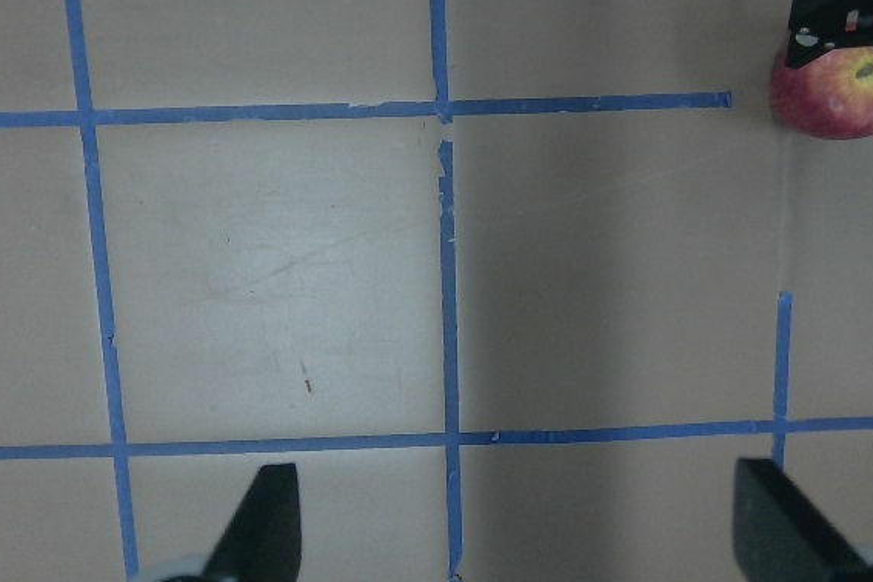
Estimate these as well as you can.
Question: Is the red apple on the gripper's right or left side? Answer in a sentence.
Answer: The answer is right.

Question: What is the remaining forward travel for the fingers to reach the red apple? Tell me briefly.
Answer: 28 cm along the approach axis.

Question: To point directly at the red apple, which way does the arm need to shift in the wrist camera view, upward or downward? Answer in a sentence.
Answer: Go up to aim at the red apple.

